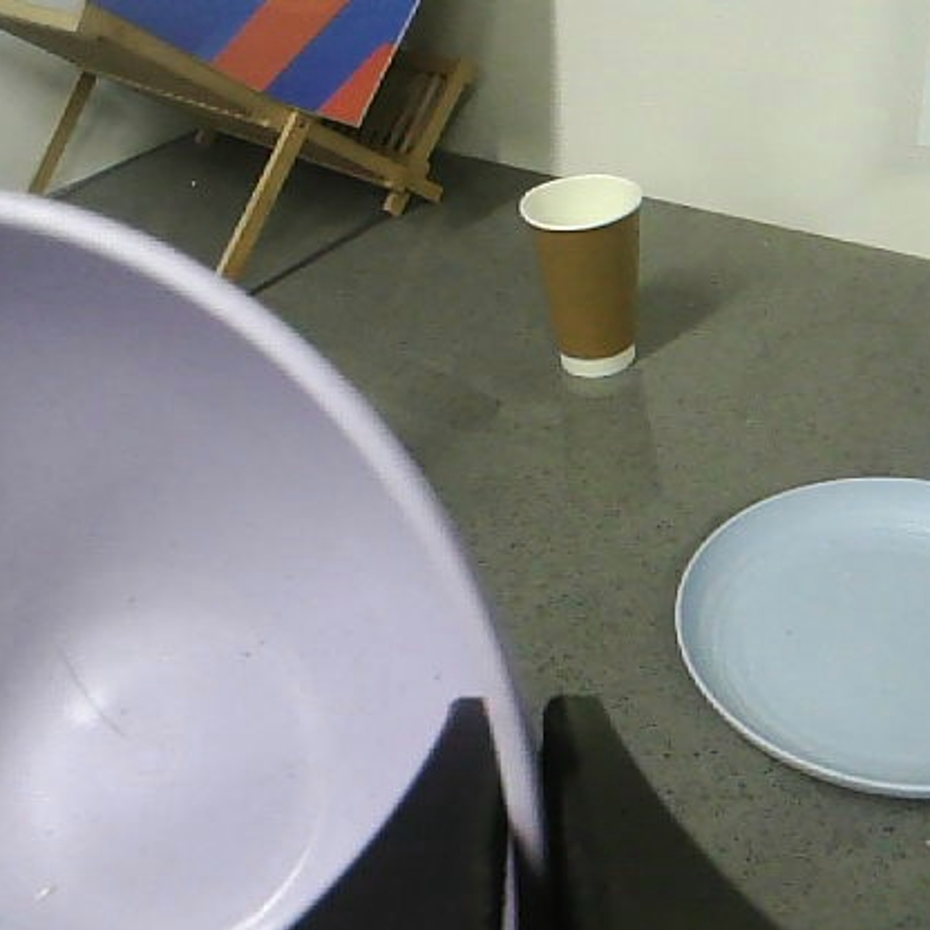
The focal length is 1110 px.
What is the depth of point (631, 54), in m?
1.003
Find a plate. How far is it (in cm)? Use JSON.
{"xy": [913, 638], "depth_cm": 57.9}
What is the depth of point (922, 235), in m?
0.905
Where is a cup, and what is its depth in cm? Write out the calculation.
Pixel: (584, 217)
Edges: (580, 175), (580, 374)
Size in pixels = 374 − 175 = 199 px
Real size ≈ 14.6 cm
Distance = focal length × real size ÷ size in pixels = 1110 × 14.6 ÷ 199 = 81.4 cm
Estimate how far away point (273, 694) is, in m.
0.158
